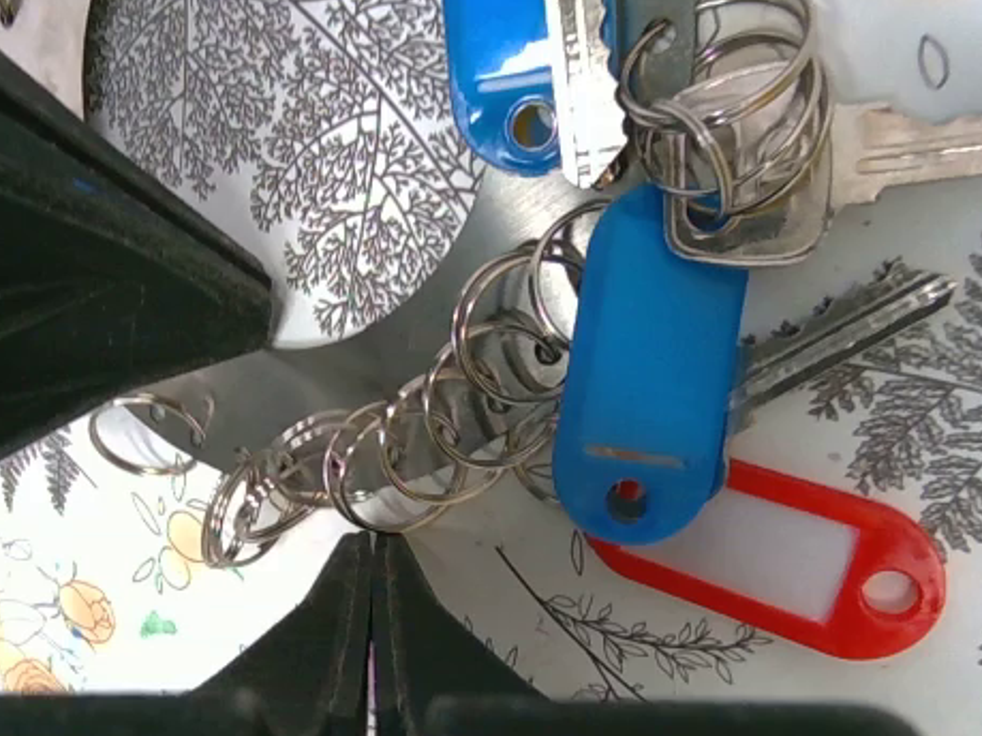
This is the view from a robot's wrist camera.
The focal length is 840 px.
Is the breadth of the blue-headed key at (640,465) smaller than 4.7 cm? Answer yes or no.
yes

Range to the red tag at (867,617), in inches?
4.5 in

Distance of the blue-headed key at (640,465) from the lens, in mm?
112 mm

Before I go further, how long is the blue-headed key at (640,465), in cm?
4.0 cm

